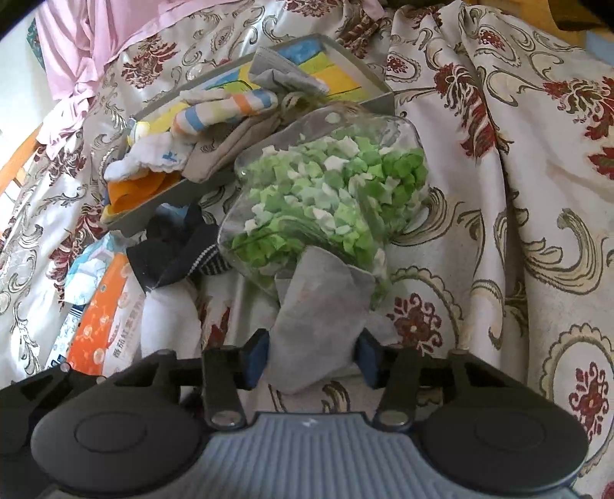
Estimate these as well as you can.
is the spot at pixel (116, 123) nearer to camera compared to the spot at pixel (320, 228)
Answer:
no
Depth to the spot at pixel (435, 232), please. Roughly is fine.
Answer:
181 mm
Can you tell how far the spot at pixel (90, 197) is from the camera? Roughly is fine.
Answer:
358 mm
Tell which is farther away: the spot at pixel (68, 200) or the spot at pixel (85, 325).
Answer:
the spot at pixel (68, 200)
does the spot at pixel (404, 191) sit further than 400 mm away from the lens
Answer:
no
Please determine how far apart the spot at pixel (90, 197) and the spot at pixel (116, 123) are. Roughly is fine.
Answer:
167 mm
